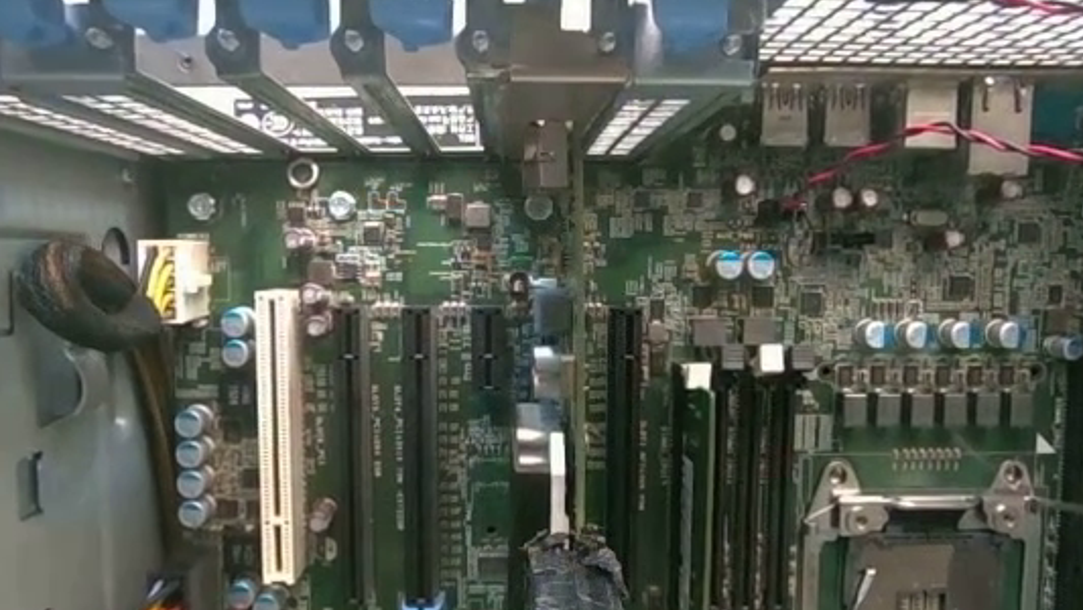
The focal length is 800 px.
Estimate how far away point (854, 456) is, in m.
0.25
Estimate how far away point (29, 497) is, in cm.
18.3
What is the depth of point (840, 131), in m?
0.23
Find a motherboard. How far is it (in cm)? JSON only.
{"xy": [801, 377], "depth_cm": 23.4}
